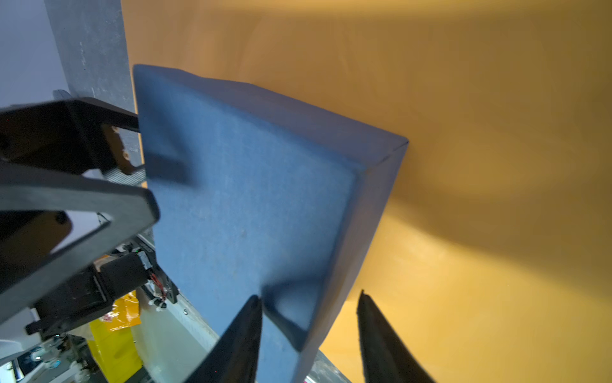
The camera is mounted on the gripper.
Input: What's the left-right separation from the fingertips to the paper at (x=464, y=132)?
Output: right 7.4 cm
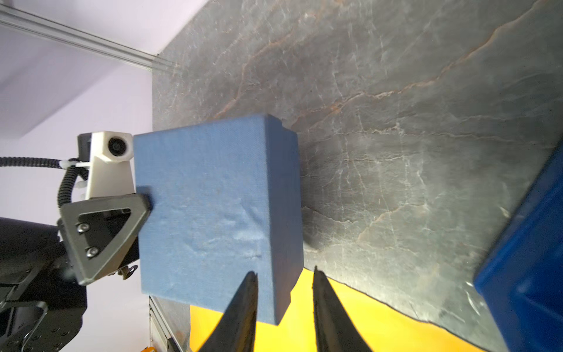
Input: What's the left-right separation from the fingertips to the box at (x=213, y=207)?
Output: left 5.0 cm
